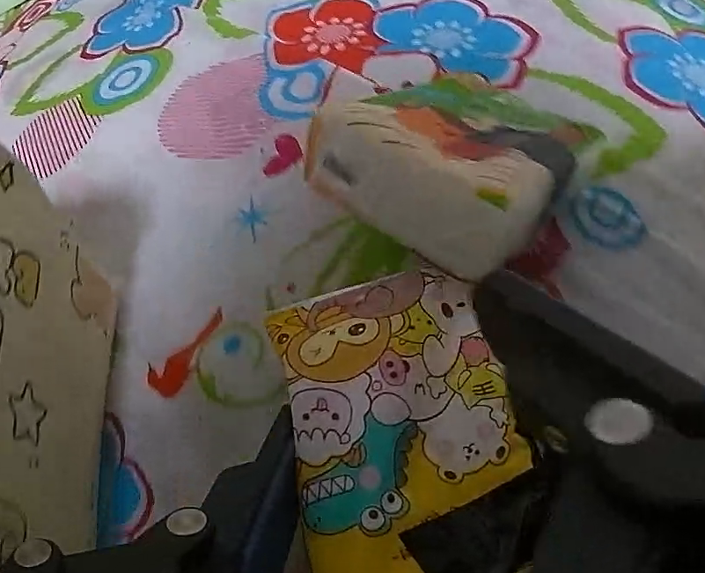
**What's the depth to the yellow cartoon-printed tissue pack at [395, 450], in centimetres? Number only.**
9.9

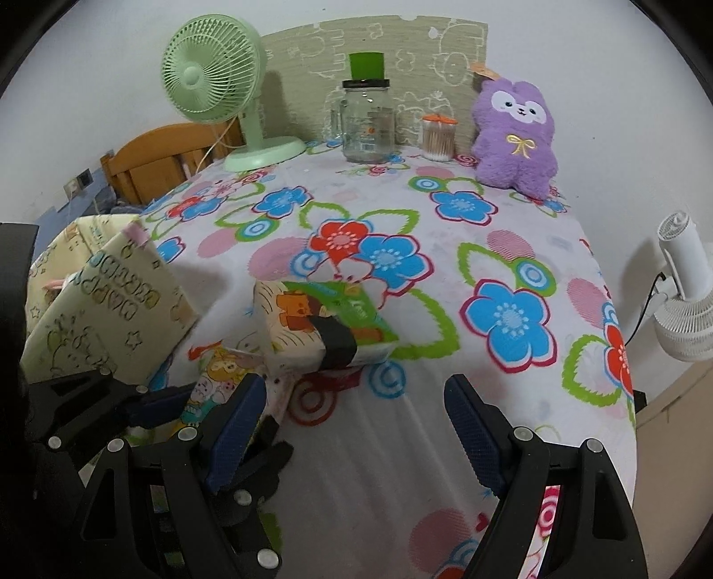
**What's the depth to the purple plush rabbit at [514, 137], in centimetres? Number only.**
28.4

